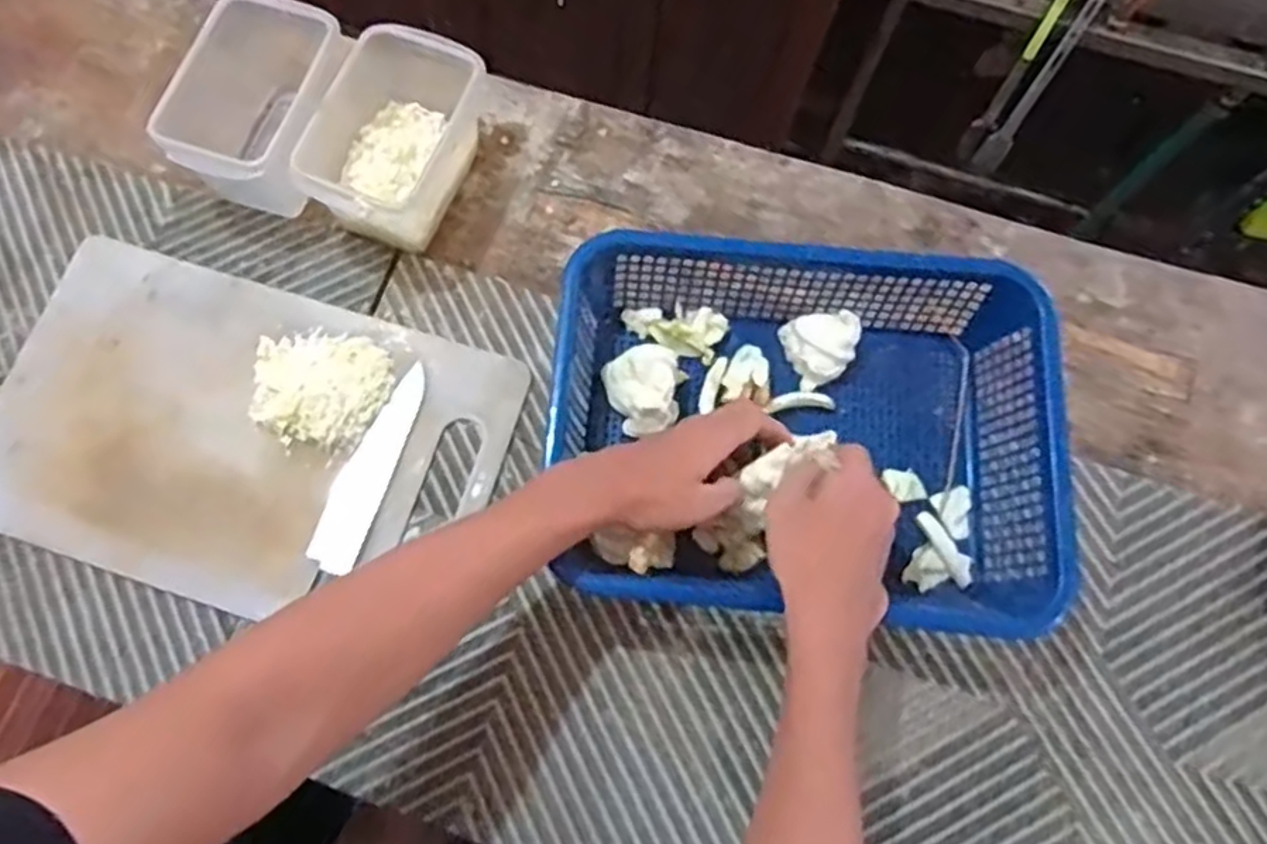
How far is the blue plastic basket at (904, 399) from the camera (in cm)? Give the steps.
Edges: (543, 450), (1071, 450)
Real span ~ 37.9 cm
Apparent span = 1071 - 543 = 528 px
Focal length ~ 820 px
Depth = focal length * real span / apparent span = 820 * 37.9 / 528 = 58.9 cm
